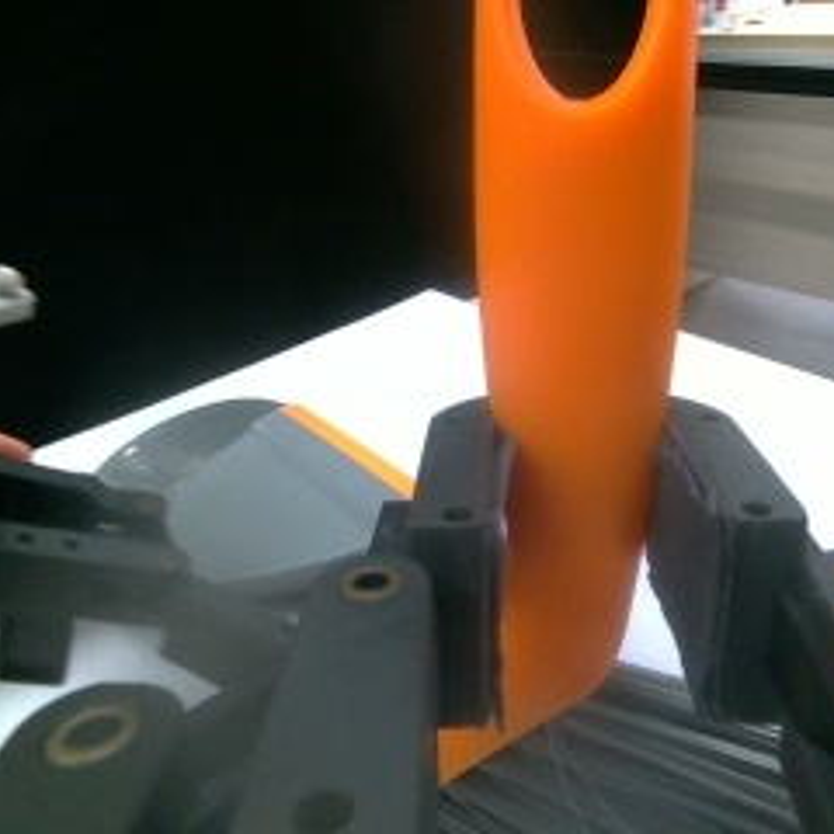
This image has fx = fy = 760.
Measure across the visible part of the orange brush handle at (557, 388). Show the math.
Real span ≈ 2.1 cm
Edges: (491, 385), (664, 394)
Span in the image = √((664 − 491)² + (394 − 385)²) = 173 px
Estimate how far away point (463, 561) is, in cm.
7.4
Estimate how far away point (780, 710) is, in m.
0.073
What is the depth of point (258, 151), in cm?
88.2
